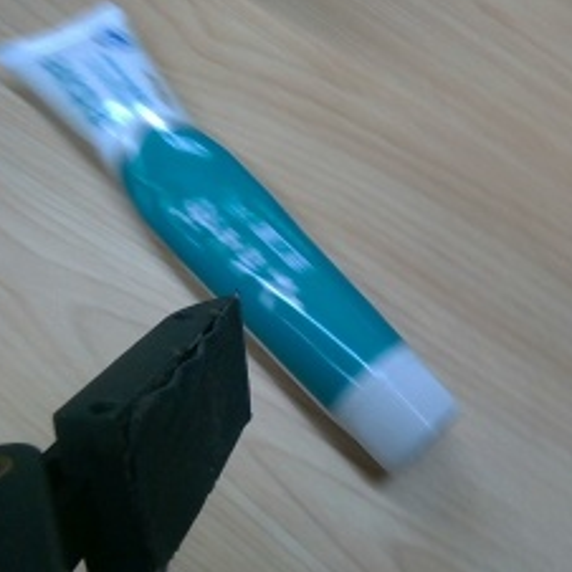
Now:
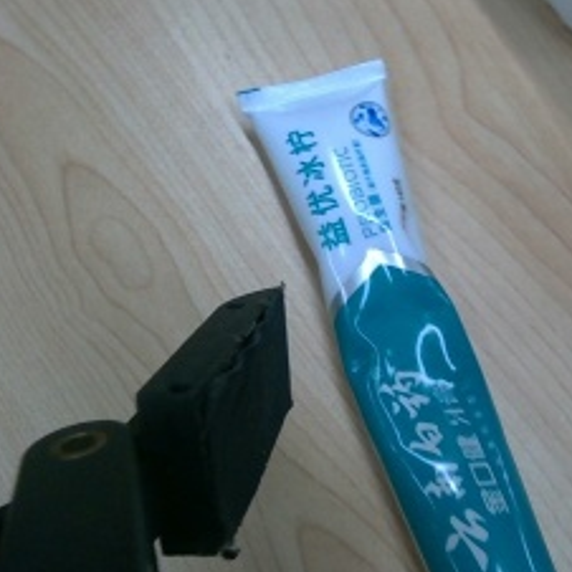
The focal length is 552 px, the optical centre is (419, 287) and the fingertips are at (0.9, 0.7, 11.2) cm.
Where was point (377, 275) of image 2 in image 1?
[148, 138]
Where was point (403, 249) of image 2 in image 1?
[167, 114]
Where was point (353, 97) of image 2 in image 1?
[94, 29]
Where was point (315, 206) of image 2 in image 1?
[77, 102]
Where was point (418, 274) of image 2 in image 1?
[185, 128]
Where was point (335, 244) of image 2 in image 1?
[103, 125]
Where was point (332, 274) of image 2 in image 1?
[108, 148]
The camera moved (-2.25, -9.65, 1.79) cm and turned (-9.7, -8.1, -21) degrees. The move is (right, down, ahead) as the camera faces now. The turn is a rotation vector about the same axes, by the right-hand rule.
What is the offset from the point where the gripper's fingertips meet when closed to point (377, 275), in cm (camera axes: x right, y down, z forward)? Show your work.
In image 1: (148, 138)
Lens distortion: small
Without the rotation = (148, 138) rotated by (9.7, 8.1, 21) degrees = (310, -33)
Parallax in y = -33 - 275 = -308 px
Pixels from centre = -33 - 287 = -320 px
Depth = (focal length * move down - pixels from centre * move ahead) / parallax = (552 * (-9.65) - (-320) * 1.79) / (-308) = (-5326.8 - (-572.8)) / (-308) = -4754 / (-308) = 15.4 cm
Right of the camera = (x - centre x) * depth / focal length = (377 - 419) * 15.4 / 552 = -1.2 cm
Down from the camera = (y - centre y) * depth / focal length = (275 - 287) * 15.4 / 552 = -0.3 cm
Offset = (right, down, depth) - fingertips = (-1.2, -0.3, 15.4) - (0.9, 0.7, 11.2) = (-2.1, -1.0, 4.2) cm
Between the fingers? no
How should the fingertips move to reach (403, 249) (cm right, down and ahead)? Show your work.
In image 1: (167, 114)
Lens distortion: small
Without the rotation = (167, 114) rotated by (9.7, 8.1, 21) degrees = (335, -53)
Parallax in y = -53 - 249 = -302 px
Pixels from centre = -53 - 287 = -340 px
Depth = (focal length * move down - pixels from centre * move ahead) / parallax = (552 * (-9.65) - (-340) * 1.79) / (-302) = (-5326.8 - (-608.6)) / (-302) = -4718.2 / (-302) = 15.6 cm
Right of the camera = (x - centre x) * depth / focal length = (403 - 419) * 15.6 / 552 = -0.5 cm
Down from the camera = (y - centre y) * depth / focal length = (249 - 287) * 15.6 / 552 = -1.1 cm
Offset = (right, down, depth) - fingertips = (-0.5, -1.1, 15.6) - (0.9, 0.7, 11.2) = (-1.4, -1.8, 4.4) cm
Between the fingers? no
